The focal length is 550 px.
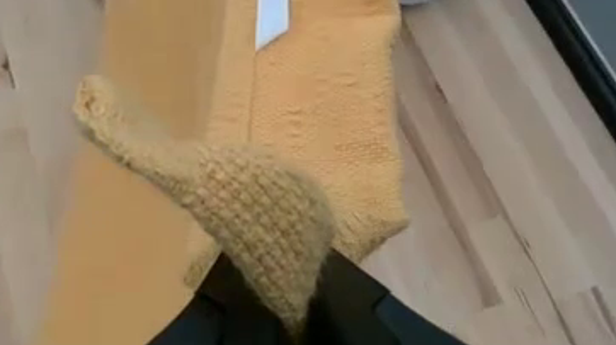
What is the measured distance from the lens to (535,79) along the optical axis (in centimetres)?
60.2

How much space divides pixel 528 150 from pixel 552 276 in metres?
0.121

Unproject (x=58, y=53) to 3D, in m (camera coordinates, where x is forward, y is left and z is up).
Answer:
(0.509, 0.245, 0.117)

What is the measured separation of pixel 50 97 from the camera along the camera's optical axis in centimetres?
49.3

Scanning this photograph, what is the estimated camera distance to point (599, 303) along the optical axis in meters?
0.530

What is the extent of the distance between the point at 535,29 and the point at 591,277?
0.262m

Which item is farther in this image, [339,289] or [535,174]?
[535,174]

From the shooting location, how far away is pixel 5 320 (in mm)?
421

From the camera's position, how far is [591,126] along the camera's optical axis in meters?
0.595

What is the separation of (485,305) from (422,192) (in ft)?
0.362

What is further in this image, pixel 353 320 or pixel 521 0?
pixel 521 0

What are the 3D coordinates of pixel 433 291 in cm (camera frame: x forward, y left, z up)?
(50.3, -10.6, -10.3)

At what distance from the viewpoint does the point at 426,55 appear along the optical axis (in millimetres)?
587

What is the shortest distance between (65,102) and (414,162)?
33.6 centimetres

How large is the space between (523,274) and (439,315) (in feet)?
0.291

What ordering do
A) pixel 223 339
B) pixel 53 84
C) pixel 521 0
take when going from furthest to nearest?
pixel 521 0 > pixel 53 84 > pixel 223 339

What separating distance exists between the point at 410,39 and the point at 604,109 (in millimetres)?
204

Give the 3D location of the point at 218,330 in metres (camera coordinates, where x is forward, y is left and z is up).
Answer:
(0.063, 0.011, -0.018)

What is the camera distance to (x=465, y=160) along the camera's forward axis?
0.554 meters

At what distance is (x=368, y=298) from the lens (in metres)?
0.075

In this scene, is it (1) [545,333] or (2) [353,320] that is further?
(1) [545,333]

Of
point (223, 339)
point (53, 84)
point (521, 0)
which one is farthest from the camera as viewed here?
point (521, 0)

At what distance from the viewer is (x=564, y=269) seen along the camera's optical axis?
1.753 feet
